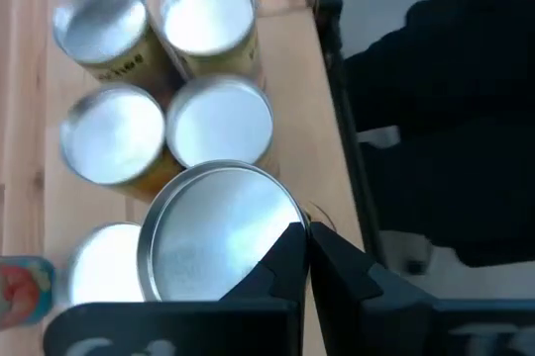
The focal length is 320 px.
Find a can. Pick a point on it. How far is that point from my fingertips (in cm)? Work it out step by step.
Where the fingertips would meet: at (306, 237), depth ≈ 11.0 cm
Can: at (116, 154), depth ≈ 19.6 cm
Forward = object depth - fingertip depth = 19.6 - 11.0 = 8.6 cm
Right of the fingertips ≈ -10.9 cm
Down from the fingertips ≈ -3.5 cm
Straight-line distance = sqrt(forward^2 + right^2 + down^2) = sqrt(8.6^2 + (-10.9)^2 + (-3.5)^2) = 14.3 cm
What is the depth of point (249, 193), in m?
0.122
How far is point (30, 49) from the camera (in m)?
0.380
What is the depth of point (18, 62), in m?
0.376
